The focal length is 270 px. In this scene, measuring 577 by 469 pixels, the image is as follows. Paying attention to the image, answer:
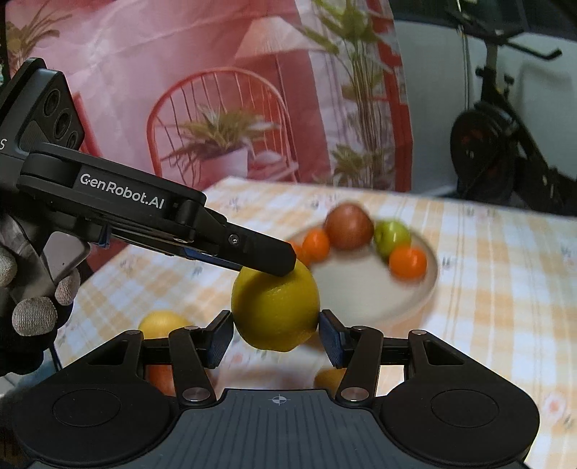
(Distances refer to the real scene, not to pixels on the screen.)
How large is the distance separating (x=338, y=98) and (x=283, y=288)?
81.7 cm

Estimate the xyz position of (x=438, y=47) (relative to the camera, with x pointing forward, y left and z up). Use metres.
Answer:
(0.922, -0.873, 1.095)

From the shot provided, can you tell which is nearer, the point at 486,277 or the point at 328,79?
the point at 486,277

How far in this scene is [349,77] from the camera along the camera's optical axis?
2.336 feet

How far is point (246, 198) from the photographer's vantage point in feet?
1.867

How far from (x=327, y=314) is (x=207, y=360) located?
62mm

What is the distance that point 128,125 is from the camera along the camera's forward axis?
1.905 feet

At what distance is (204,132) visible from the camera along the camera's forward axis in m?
0.671

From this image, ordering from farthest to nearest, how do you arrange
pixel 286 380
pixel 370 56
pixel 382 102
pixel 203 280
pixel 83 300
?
1. pixel 382 102
2. pixel 370 56
3. pixel 83 300
4. pixel 203 280
5. pixel 286 380

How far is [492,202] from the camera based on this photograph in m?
0.982

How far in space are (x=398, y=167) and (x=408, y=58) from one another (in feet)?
2.242

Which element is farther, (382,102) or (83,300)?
(382,102)

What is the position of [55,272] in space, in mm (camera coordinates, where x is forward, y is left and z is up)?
(105, 114, -11)

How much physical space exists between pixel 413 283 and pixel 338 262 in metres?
0.096

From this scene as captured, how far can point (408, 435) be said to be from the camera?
40mm

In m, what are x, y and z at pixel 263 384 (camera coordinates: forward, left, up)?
(0.222, 0.011, -0.119)

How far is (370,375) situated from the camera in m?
0.065

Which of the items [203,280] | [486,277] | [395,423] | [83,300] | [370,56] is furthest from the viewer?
[370,56]

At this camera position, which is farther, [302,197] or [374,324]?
[302,197]

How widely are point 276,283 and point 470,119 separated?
1.377 metres

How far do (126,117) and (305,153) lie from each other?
0.549 metres

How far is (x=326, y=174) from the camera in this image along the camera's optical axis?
0.870 meters

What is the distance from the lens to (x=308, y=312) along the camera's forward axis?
0.446ft
